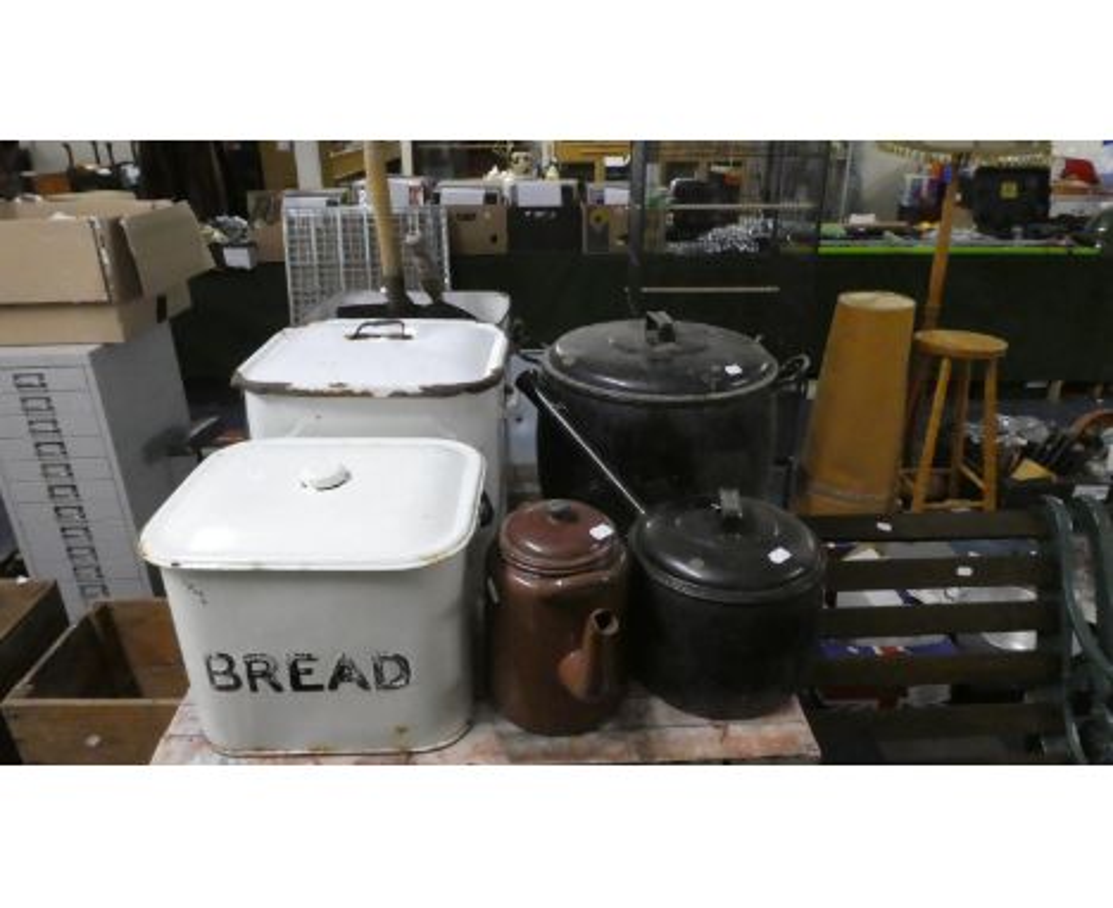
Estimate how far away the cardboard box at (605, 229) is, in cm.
424.6
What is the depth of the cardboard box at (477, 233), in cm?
409.4
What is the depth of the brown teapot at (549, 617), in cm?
113.1
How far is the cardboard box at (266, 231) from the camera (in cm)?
411.3
